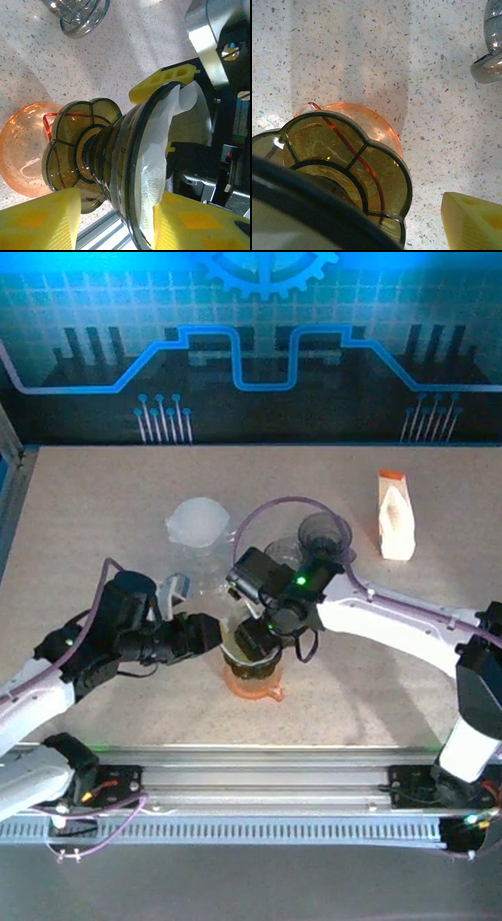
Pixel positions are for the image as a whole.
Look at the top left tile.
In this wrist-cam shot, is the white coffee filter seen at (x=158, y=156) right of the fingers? Yes.
